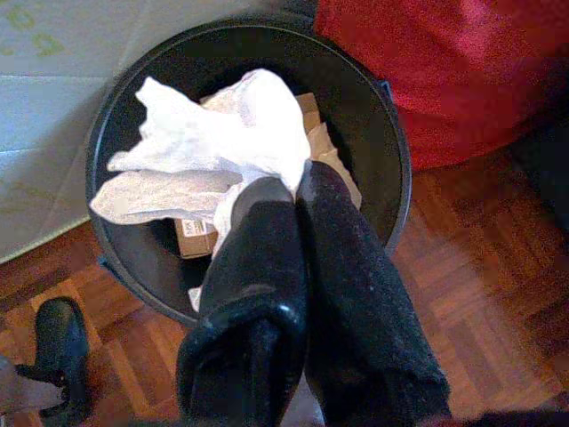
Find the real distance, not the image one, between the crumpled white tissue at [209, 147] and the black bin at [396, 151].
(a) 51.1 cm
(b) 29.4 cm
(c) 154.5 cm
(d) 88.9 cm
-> b
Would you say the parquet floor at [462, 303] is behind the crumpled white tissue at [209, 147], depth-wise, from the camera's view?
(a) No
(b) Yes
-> b
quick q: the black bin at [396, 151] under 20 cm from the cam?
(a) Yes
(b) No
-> b
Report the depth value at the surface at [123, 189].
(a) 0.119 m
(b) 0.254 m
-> a
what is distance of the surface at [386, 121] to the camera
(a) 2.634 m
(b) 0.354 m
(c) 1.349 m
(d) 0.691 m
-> b
